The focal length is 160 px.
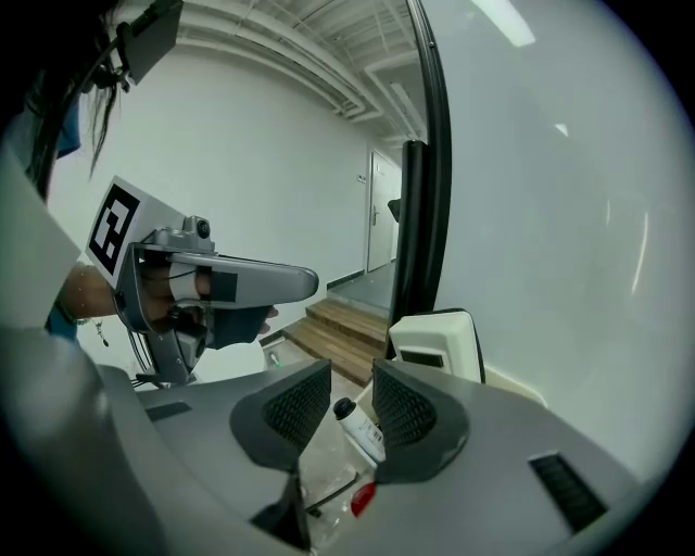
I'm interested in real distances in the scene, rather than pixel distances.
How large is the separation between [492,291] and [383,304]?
1.732 meters

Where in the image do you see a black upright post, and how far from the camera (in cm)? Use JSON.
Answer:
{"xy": [418, 216], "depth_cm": 12.4}

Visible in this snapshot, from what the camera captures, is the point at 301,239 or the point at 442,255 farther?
the point at 301,239

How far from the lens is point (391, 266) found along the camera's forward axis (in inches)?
131.10

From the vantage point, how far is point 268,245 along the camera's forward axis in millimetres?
1368

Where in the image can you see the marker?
(364, 429)

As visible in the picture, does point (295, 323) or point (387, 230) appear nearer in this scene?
point (295, 323)

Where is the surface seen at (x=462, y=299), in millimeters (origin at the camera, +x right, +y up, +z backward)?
(90, -16, -115)

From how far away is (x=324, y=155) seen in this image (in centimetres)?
160.3

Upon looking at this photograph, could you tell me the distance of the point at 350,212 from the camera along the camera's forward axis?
85.55 inches

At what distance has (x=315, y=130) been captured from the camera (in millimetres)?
1417

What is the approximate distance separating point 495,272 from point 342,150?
7.762ft

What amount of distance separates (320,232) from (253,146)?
1.089 metres

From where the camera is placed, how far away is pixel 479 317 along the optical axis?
0.344 feet

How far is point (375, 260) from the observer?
2964 millimetres

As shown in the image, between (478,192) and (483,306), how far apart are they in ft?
0.273

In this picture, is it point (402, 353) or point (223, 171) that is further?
point (223, 171)

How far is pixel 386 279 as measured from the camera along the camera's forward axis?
262.3 cm

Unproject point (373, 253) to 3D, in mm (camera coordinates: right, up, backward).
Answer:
(440, 441, -2859)
